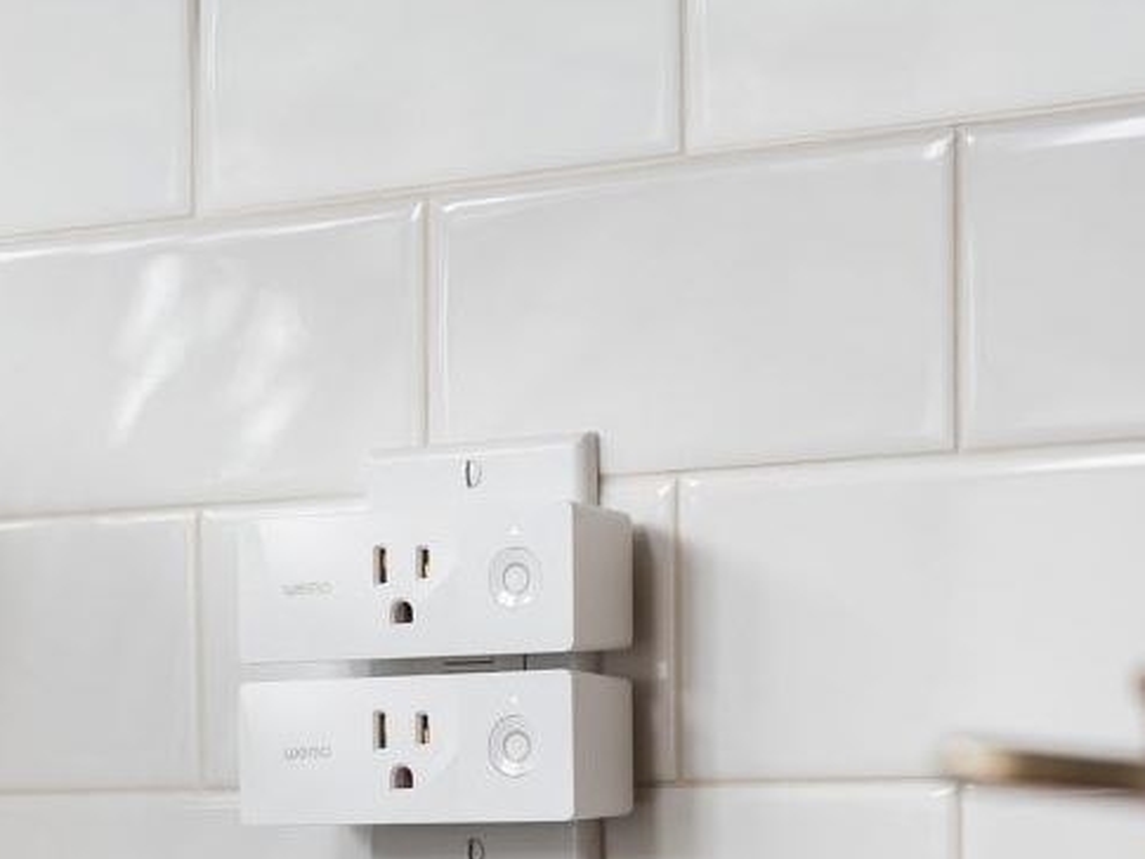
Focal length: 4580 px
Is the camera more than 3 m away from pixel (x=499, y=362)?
no
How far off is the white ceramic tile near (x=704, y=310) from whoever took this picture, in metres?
1.214
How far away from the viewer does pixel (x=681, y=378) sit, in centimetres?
121.6
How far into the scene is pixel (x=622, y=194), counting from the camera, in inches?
48.3
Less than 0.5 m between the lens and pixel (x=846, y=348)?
no
